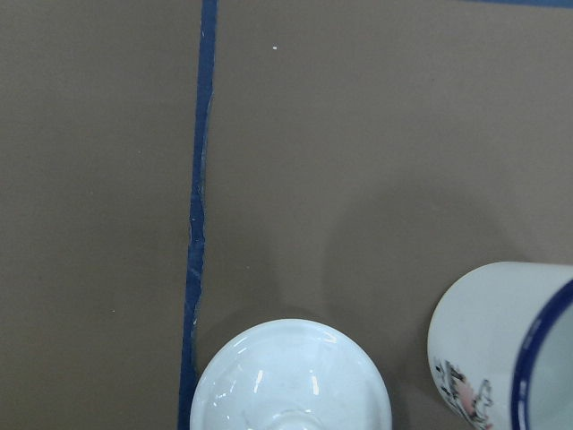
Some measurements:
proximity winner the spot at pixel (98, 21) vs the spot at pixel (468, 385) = The spot at pixel (468, 385).
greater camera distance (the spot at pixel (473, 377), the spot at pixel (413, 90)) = The spot at pixel (413, 90).
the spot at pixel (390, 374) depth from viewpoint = 0.242 m.
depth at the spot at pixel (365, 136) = 0.251 m.
